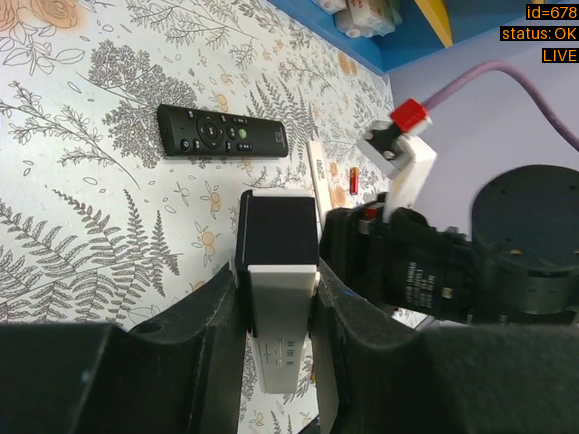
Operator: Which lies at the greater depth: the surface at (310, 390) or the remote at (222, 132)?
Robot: The surface at (310, 390)
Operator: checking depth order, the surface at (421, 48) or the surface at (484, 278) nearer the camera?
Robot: The surface at (484, 278)
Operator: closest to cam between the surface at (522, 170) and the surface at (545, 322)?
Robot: The surface at (522, 170)
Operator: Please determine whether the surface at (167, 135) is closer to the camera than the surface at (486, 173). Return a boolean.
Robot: True
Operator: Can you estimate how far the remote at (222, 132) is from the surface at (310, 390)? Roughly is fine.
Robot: 11 inches
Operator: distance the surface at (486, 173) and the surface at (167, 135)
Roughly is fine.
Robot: 27 inches
